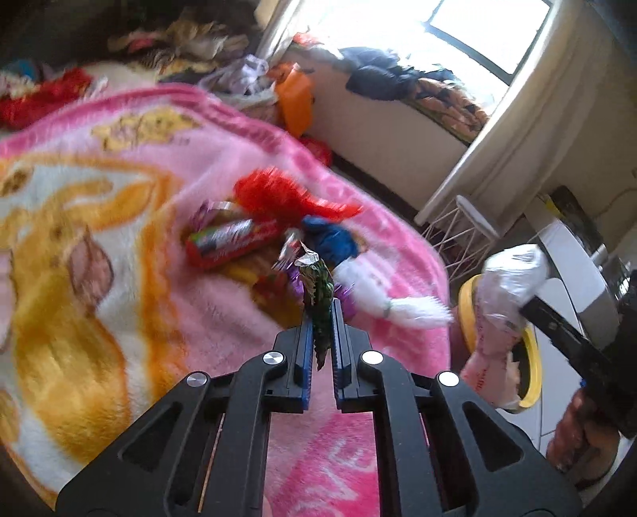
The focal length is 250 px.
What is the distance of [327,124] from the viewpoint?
4.953 feet

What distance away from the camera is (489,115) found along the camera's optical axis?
999 millimetres

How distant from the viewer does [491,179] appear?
1.106 m

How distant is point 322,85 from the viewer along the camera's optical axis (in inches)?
54.02

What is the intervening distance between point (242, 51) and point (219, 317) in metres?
1.809

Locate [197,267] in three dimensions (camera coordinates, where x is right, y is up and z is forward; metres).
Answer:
(-0.108, -0.013, 0.199)

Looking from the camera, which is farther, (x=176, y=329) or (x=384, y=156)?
(x=384, y=156)

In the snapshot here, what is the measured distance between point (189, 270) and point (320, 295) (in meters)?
0.142

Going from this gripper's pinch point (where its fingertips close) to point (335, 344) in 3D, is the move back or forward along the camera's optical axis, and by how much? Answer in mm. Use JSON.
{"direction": "back", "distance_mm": 40}

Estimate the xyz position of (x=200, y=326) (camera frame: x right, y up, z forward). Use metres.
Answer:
(-0.093, -0.058, 0.170)

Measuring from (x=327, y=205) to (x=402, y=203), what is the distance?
1426 millimetres

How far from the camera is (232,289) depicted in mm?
207

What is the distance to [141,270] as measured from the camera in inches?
6.64

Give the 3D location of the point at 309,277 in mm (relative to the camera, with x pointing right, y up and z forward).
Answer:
(-4, -12, 116)

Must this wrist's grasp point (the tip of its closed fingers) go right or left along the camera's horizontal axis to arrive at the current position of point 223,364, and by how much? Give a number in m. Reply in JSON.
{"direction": "left", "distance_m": 0.071}

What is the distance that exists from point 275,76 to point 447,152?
114.3 centimetres

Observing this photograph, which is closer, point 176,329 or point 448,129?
point 176,329

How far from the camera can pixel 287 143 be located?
0.401 metres

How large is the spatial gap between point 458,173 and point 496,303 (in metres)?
1.204

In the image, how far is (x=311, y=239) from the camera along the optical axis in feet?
0.880

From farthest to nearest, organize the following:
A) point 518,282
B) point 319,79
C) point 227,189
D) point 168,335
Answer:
point 319,79 → point 227,189 → point 168,335 → point 518,282

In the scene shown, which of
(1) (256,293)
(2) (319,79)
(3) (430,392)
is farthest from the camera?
(2) (319,79)

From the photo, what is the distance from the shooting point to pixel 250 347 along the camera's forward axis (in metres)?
0.179

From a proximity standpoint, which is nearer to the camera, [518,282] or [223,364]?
[518,282]

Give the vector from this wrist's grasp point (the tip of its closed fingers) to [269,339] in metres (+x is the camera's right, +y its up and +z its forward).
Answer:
(-0.041, -0.037, 0.061)

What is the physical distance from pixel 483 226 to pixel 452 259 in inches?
18.27

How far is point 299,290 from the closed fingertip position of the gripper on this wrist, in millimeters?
85
